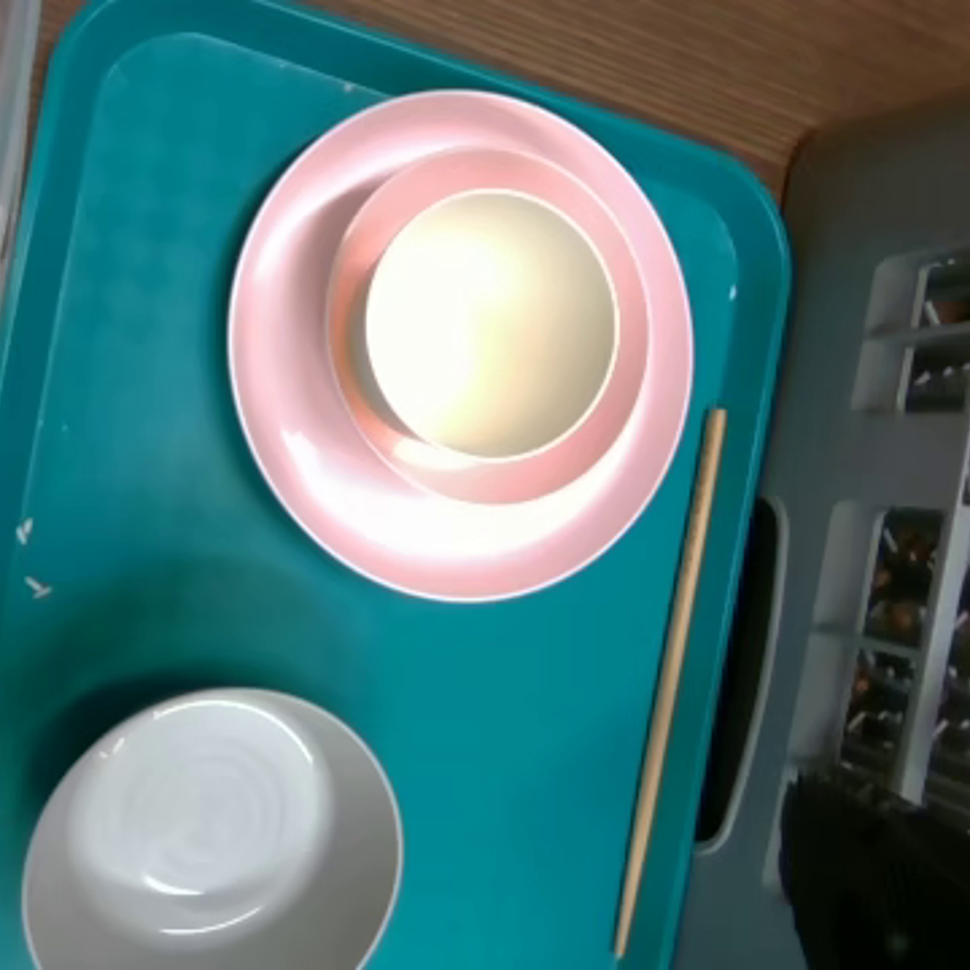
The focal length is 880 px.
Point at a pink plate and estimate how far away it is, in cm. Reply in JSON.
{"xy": [440, 548], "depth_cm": 33.4}
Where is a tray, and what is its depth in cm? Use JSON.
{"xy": [494, 696], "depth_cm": 35.7}
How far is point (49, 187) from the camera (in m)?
0.284
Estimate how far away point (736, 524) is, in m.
0.376
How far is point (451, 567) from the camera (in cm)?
33.2
